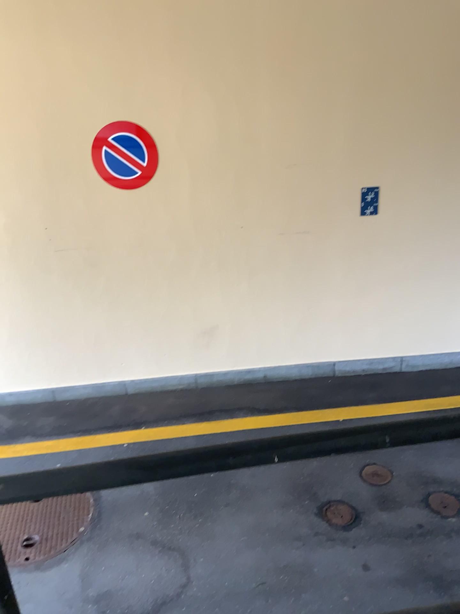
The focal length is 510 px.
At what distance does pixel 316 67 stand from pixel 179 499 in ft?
10.4

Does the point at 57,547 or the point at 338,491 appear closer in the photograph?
the point at 57,547

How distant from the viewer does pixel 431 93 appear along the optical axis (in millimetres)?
3857

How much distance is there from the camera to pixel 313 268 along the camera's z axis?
431 centimetres

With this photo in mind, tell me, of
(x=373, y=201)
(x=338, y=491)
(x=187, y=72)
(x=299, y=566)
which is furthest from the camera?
(x=373, y=201)

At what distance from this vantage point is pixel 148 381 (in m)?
4.53

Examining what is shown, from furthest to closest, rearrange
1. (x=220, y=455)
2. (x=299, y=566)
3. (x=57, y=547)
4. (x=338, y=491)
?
(x=338, y=491) > (x=57, y=547) > (x=299, y=566) > (x=220, y=455)

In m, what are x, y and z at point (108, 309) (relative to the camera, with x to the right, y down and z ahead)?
(-1.02, 0.08, 4.31)

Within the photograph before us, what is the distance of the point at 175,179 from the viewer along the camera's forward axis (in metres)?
3.97

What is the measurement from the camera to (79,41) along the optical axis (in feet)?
11.7

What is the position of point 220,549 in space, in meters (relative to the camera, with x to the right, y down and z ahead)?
(-0.05, 1.41, 2.89)

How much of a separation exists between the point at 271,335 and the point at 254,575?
7.02ft

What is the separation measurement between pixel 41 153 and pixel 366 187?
253 centimetres

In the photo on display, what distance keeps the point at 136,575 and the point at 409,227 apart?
324 cm

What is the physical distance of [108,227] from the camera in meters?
4.07

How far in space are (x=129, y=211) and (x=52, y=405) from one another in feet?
5.85

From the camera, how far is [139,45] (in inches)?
142

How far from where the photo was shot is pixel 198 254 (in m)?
4.20

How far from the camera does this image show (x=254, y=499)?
10.7 feet

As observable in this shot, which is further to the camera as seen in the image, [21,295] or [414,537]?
[21,295]

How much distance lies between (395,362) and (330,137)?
6.70ft

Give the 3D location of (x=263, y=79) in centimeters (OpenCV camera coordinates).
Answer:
(25, -162, 374)

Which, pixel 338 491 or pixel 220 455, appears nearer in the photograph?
pixel 220 455
